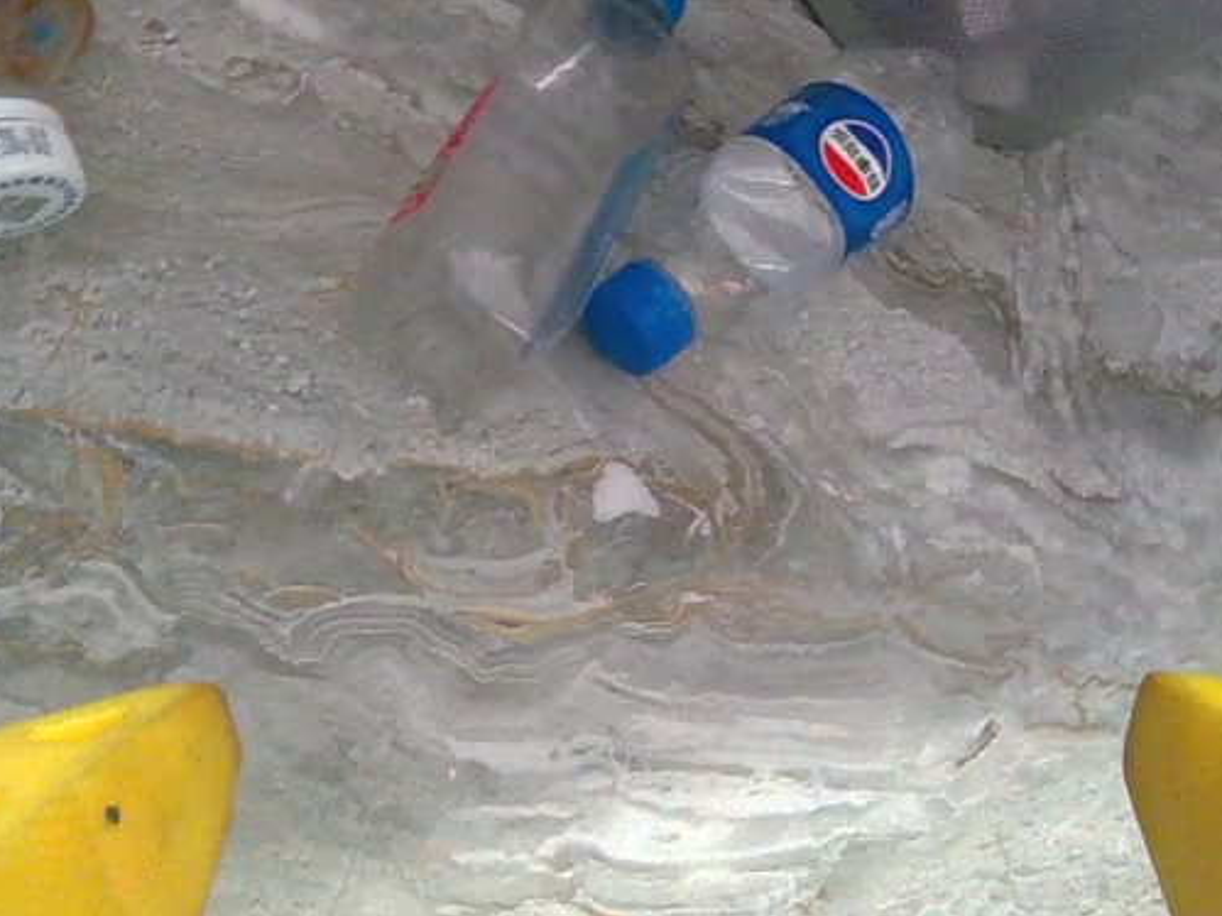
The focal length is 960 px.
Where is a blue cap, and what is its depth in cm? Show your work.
Position in the image: (637, 319)
Edge pixels: (603, 355), (675, 283)
Size in pixels = sqrt((675 - 603)**2 + (355 - 283)**2) = 102 px
True size ~ 3.1 cm
Depth = focal length * true size / size in pixels = 960 * 3.1 / 102 = 29.2 cm
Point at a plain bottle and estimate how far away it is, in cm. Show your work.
Position in the image: (873, 138)
Edge pixels: (727, 143), (826, 280)
Size in pixels = sqrt((826 - 727)**2 + (280 - 143)**2) = 169 px
True size ~ 5.1 cm
Depth = focal length * true size / size in pixels = 960 * 5.1 / 169 = 29.0 cm
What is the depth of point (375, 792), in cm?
22.9
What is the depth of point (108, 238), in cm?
24.2
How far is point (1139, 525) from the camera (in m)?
0.393
